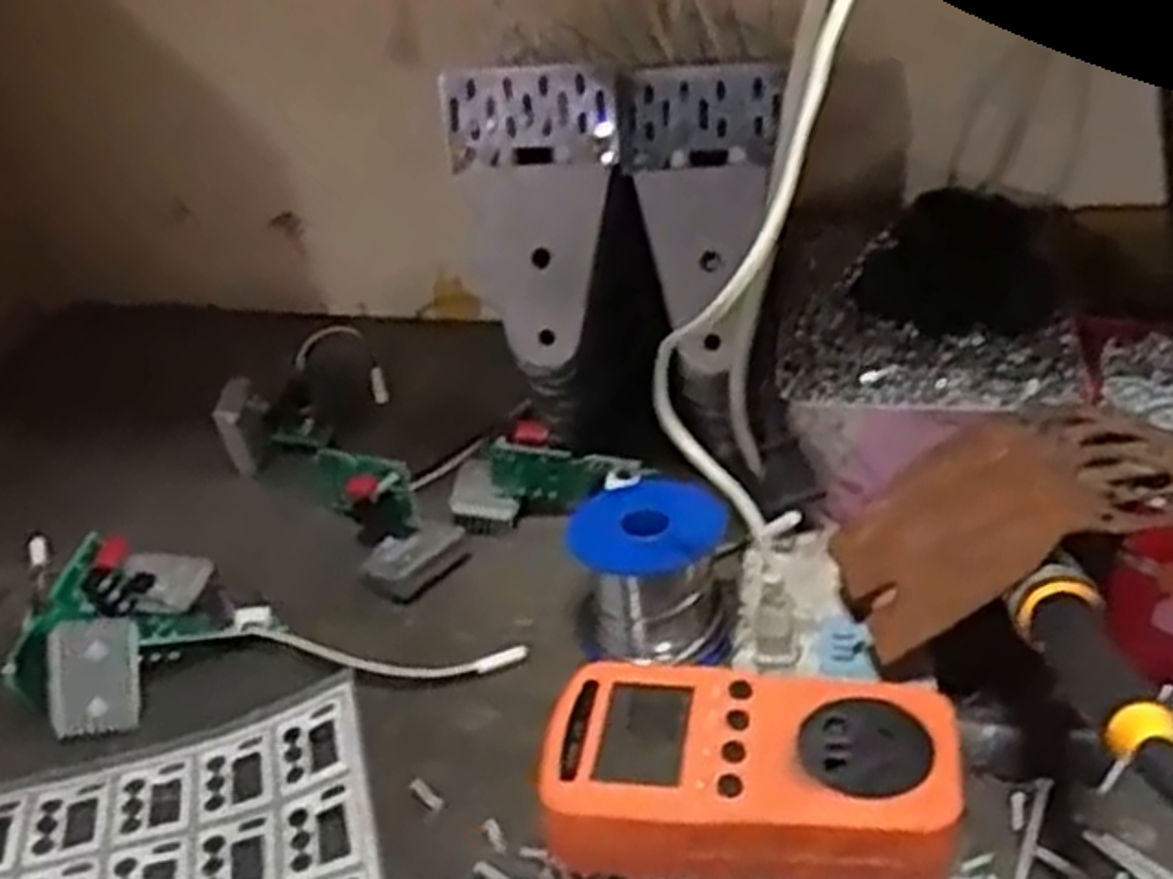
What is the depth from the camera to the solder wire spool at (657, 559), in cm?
52.1
